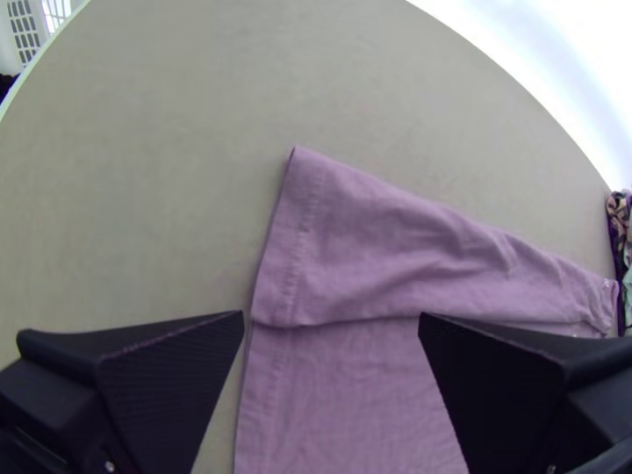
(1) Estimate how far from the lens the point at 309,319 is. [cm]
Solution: The camera is 18.6 cm from the point at 309,319.
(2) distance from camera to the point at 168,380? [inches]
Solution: Maybe 2.4 in.
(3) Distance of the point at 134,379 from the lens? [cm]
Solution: Somewhere near 4.9 cm.
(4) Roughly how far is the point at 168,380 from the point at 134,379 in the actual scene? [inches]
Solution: The distance is about 0.5 in.
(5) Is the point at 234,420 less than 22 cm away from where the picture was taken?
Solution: yes
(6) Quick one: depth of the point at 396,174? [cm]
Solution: The camera is 23.0 cm from the point at 396,174.
